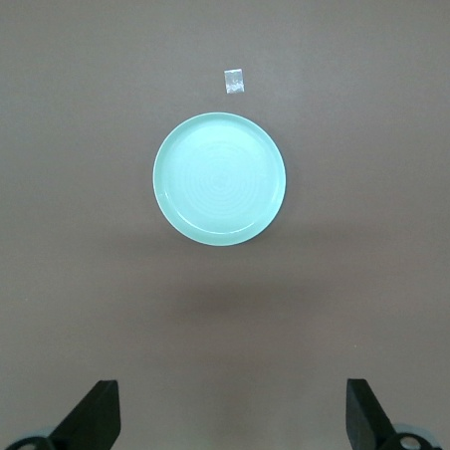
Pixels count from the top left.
- fingertip move to the pale mint-green round plate seen at (218, 169) (inches; count right and down and forward as positive): (-1.8, -5.2, 15.7)
